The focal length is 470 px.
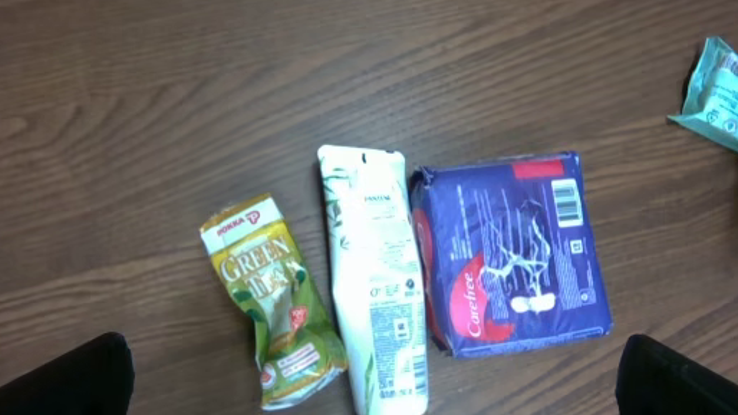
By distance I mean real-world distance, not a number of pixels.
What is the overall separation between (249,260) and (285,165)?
0.287ft

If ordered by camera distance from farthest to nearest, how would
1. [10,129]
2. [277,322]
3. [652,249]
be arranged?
1. [652,249]
2. [10,129]
3. [277,322]

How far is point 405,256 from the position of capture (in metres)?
0.321

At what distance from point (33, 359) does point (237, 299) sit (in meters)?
0.155

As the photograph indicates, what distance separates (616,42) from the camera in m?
0.406

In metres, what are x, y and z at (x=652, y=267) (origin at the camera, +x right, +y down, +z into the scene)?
(0.235, 0.050, 0.385)

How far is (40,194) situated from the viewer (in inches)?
13.08

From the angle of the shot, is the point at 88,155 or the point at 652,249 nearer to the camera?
the point at 88,155

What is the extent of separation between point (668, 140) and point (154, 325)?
442 mm

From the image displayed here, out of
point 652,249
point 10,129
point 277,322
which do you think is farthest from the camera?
point 652,249

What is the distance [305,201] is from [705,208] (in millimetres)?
340

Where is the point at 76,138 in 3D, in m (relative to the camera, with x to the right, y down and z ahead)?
(-0.216, -0.051, 0.340)

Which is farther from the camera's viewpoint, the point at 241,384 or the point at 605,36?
the point at 605,36

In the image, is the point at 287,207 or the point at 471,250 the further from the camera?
the point at 287,207

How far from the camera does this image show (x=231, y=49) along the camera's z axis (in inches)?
14.26

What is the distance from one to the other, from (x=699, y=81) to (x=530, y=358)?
288 mm

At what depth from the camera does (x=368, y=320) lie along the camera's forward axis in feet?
1.037

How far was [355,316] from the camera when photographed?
1.044ft

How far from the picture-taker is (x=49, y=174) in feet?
1.098

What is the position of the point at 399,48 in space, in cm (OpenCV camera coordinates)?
(2.5, -13.1, 38.0)

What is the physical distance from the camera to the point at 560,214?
0.318 metres

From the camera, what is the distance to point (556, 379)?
0.364 m

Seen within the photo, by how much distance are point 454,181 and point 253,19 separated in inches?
8.15
